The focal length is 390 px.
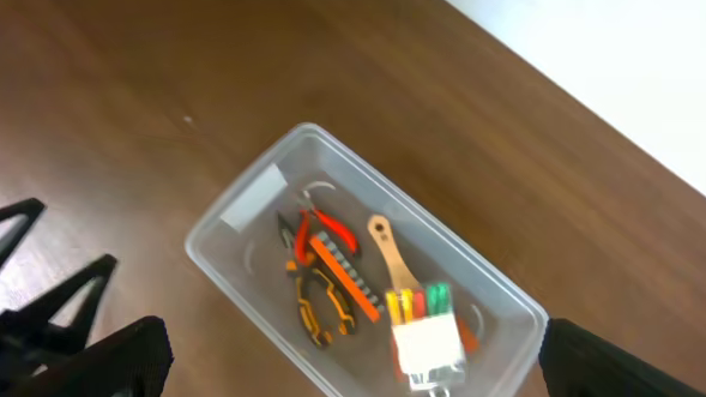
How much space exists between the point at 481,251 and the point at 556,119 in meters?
0.21

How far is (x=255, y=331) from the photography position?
0.45 m

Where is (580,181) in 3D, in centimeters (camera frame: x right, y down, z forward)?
(29.1, -2.1, 49.4)

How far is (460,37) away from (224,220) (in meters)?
0.42

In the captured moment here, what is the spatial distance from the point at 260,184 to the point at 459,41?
36.2 cm

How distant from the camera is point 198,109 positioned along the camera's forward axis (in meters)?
0.54

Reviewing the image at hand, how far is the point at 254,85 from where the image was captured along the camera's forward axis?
0.55 metres

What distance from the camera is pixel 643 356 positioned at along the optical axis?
1.420 ft

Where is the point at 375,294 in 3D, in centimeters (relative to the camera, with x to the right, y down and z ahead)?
(2.7, 11.2, 45.7)

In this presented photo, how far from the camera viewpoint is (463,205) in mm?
489

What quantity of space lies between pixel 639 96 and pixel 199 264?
0.53m

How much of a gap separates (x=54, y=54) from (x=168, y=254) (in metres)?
0.37

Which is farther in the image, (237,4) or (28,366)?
(237,4)

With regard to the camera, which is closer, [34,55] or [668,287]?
[668,287]

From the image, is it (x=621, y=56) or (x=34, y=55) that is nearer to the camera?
(x=621, y=56)

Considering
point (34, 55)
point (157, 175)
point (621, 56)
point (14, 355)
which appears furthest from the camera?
point (34, 55)

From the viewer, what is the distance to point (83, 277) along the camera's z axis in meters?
0.29

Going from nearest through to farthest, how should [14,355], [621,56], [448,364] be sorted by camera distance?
[14,355] < [448,364] < [621,56]

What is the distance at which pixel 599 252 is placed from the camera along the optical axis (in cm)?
46.8

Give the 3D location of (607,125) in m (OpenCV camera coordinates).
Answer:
(0.340, -0.098, 0.517)

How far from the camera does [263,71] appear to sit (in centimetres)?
55.3

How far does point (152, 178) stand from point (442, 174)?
379mm

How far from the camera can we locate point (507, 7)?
20.02 inches
